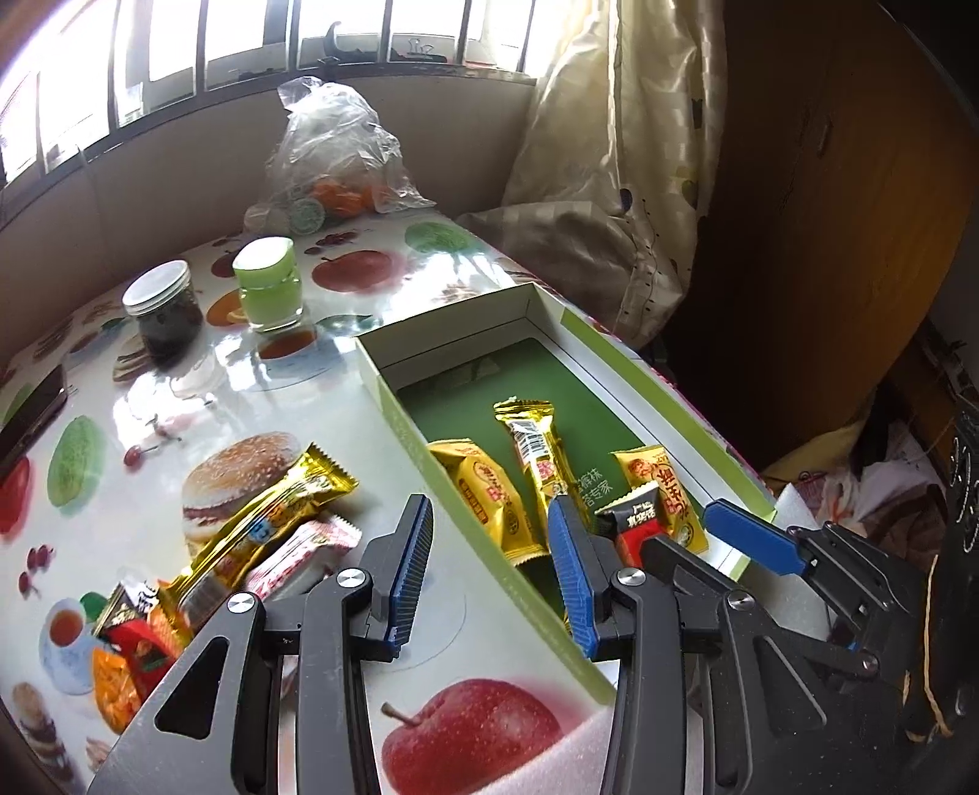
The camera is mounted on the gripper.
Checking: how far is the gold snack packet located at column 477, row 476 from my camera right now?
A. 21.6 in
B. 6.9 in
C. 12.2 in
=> B
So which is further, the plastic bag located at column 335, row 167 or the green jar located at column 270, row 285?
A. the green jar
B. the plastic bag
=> B
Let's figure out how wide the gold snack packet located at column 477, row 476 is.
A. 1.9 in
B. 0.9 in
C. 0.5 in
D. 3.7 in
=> B
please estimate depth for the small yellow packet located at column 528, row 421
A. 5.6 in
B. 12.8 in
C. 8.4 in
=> C
